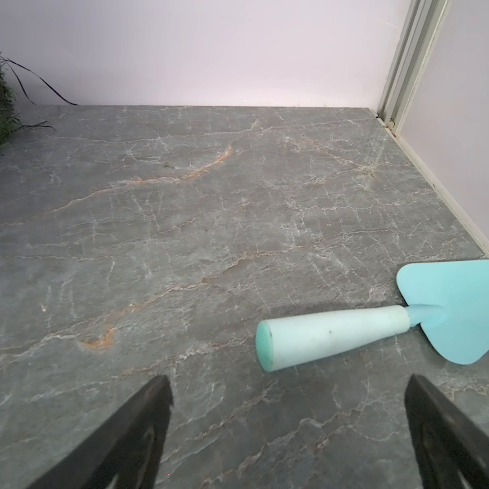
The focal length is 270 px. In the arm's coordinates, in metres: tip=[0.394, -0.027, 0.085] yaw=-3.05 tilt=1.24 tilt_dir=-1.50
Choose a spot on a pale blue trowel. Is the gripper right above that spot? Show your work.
Pale blue trowel: at (467, 299)
Spot straight below the gripper: (278, 440)
Gap right in the image ≈ 0.136 m
Gap up in the image ≈ 0.081 m
Image right, in the arm's axes = (cos(yaw), sin(yaw)) = (cos(-3.05), sin(-3.05)) = (-0.996, -0.091)
Image up, in the arm's axes = (-sin(yaw), cos(yaw)) = (0.091, -0.996)
Move = gap right × image right + gap up × image up = 0.136 × (-0.996, -0.091) + 0.081 × (0.091, -0.996) = (-0.128, -0.093) m
New position = tip + move = (0.394, -0.027) + (-0.128, -0.093) = (0.266, -0.120) m
Distance to move = √((-0.128)² + (-0.093)²) = 0.158 m
Lined up (within 0.02 m)? 0.158 ≥ 0.02, so no
